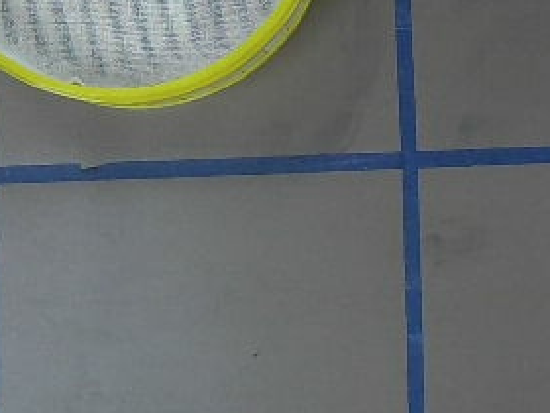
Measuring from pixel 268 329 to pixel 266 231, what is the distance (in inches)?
2.22

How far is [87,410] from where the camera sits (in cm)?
54.9

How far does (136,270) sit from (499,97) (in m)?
0.232

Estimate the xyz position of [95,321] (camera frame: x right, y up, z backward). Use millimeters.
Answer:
(-101, -65, -544)

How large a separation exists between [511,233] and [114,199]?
22.9cm

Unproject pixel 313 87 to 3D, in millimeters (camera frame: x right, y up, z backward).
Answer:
(22, 69, -522)

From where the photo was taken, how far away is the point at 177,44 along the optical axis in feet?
1.641

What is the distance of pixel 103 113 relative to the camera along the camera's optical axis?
21.05 inches

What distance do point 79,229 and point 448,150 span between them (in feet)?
0.710

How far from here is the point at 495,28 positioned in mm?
510

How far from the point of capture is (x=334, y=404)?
53.5cm

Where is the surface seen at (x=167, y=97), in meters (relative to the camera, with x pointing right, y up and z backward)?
(-0.053, 0.055, -0.465)

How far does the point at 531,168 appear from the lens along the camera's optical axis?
51.4 cm

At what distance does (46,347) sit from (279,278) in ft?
0.454

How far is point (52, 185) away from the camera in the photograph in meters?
0.541

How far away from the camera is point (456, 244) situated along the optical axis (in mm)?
521

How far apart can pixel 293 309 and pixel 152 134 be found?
129 mm

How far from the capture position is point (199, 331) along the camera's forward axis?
53.9cm
